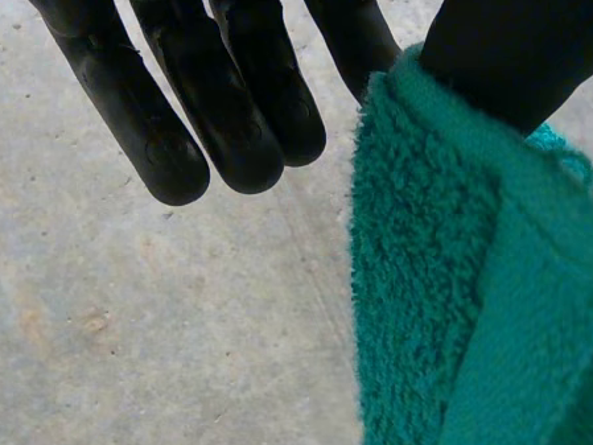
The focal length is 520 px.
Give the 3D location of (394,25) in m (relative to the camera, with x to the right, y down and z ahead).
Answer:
(0.136, -0.273, 0.702)

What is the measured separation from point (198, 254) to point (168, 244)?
0.036 meters

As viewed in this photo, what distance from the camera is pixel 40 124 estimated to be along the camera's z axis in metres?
0.574

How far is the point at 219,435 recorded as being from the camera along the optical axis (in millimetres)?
587

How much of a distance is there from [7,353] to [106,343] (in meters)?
0.096

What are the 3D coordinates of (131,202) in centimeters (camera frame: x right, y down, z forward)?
(-18.6, -2.3, 58.9)

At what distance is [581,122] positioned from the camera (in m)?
0.773

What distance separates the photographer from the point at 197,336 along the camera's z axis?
0.592 m

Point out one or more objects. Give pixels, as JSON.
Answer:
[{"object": "towel", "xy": [481, 338]}]

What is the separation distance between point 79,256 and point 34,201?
0.252 feet

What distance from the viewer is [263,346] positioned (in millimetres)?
609

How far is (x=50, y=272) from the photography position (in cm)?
56.2

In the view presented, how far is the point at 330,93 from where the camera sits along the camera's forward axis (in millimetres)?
658

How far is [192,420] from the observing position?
582 mm

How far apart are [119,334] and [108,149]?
206 mm
